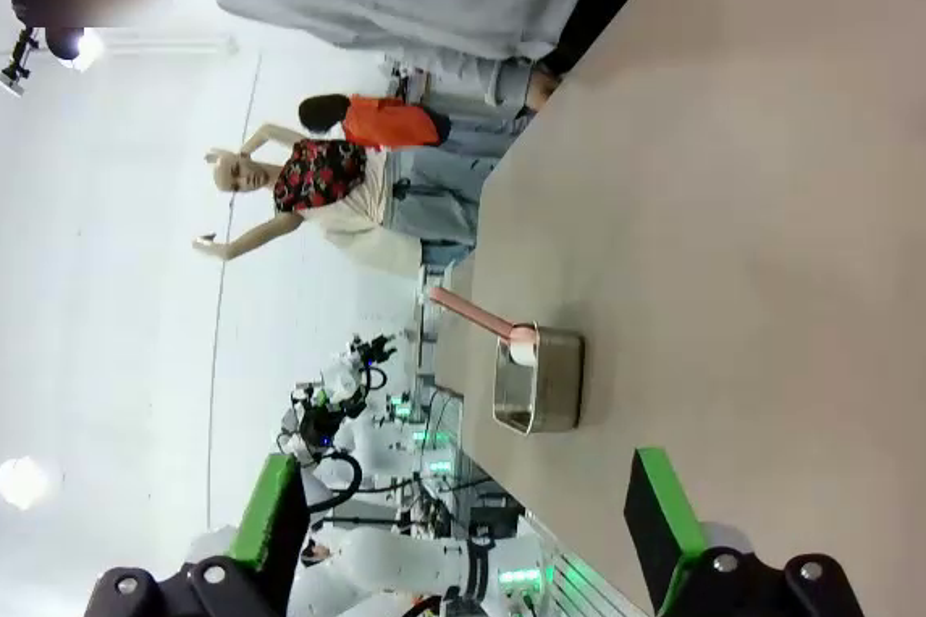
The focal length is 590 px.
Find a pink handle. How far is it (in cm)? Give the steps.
Location: (451, 301)
Edge pixels: (430, 290), (511, 334)
Apparent size = √((511 - 430)² + (334 - 290)²) = 92 px
True size ≈ 10.9 cm
Distance = focal length × true size / apparent size = 590 × 10.9 / 92 = 69.9 cm
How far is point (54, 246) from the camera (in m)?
4.255
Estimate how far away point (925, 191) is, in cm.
21.5
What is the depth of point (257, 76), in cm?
480.7
